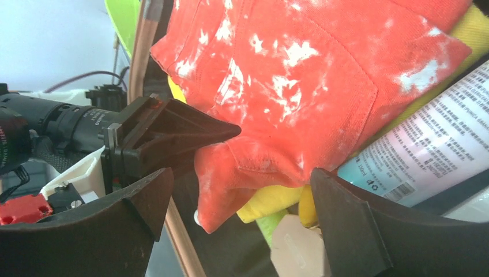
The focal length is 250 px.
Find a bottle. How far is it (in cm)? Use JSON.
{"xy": [430, 154], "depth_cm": 13.1}
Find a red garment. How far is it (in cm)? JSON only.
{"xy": [304, 69], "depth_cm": 19.2}
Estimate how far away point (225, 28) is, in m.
0.250
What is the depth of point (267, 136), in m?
0.225
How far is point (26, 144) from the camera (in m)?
0.186
